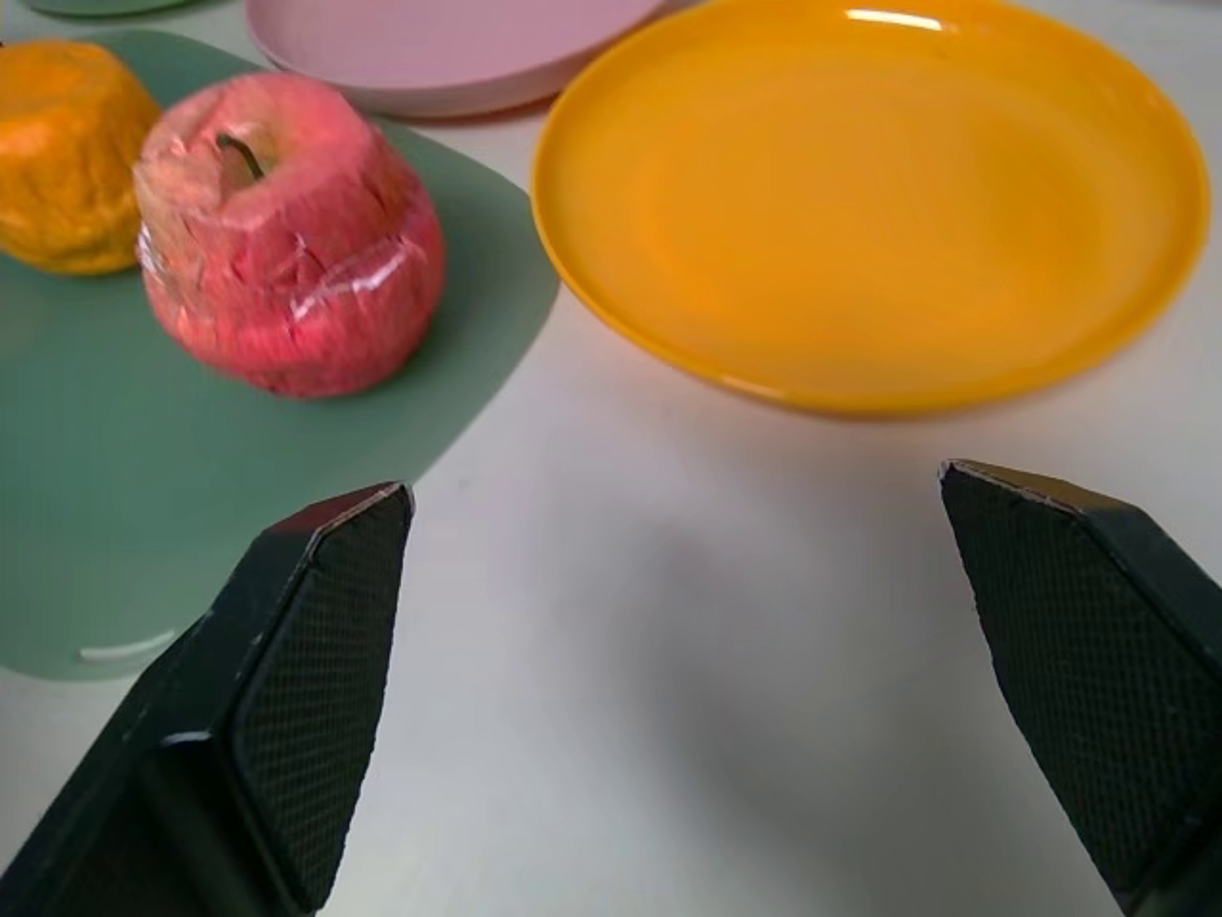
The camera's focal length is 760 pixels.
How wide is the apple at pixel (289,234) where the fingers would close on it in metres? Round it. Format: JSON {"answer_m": 0.07}
